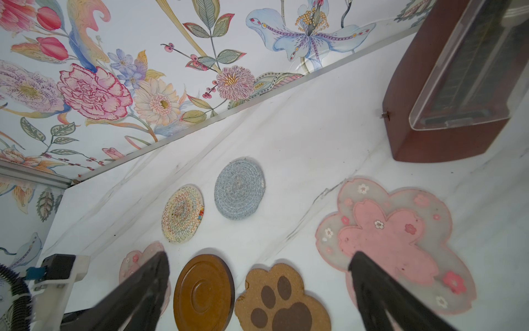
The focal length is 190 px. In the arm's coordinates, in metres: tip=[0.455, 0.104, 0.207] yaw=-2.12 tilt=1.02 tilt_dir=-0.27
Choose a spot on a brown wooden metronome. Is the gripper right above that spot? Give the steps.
Brown wooden metronome: pixel (458, 86)
Where the gripper would land: (314, 263)
Gap right in the picture ≈ 0.164 m
Gap up in the picture ≈ 0.130 m
Picture right, in the arm's axes = (cos(yaw), sin(yaw)) = (cos(-2.12), sin(-2.12)) = (-0.522, -0.853)
Picture up, in the arm's axes = (-sin(yaw), cos(yaw)) = (0.853, -0.522)
Move = gap right × picture right + gap up × picture up = 0.164 × (-0.522, -0.853) + 0.130 × (0.853, -0.522) = (0.025, -0.208) m
New position = tip + move = (0.455, 0.104) + (0.025, -0.208) = (0.480, -0.104) m
Distance to move = √(0.025² + (-0.208)²) = 0.209 m
Lined up (within 0.02 m)? 0.209 ≥ 0.02, so no
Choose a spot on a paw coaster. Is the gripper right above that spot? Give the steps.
Paw coaster: pixel (274, 306)
Where the gripper would land: (314, 263)
Gap right in the picture ≈ -0.059 m
Gap up in the picture ≈ -0.047 m
Picture right, in the arm's axes = (cos(yaw), sin(yaw)) = (cos(-2.12), sin(-2.12)) = (-0.522, -0.853)
Picture up, in the arm's axes = (-sin(yaw), cos(yaw)) = (0.853, -0.522)
Move = gap right × picture right + gap up × picture up = -0.059 × (-0.522, -0.853) + (-0.047) × (0.853, -0.522) = (-0.009, 0.075) m
New position = tip + move = (0.455, 0.104) + (-0.009, 0.075) = (0.446, 0.179) m
Distance to move = √((-0.009)² + 0.075²) = 0.076 m
Lined up (within 0.02 m)? 0.076 ≥ 0.02, so no
